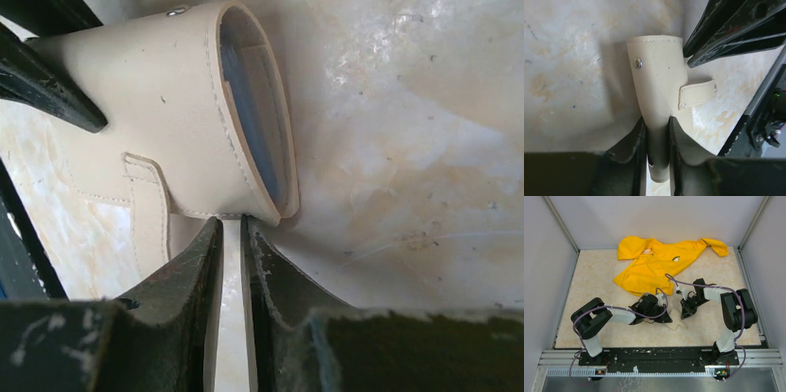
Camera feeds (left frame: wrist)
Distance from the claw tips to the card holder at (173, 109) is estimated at 2.0 in.
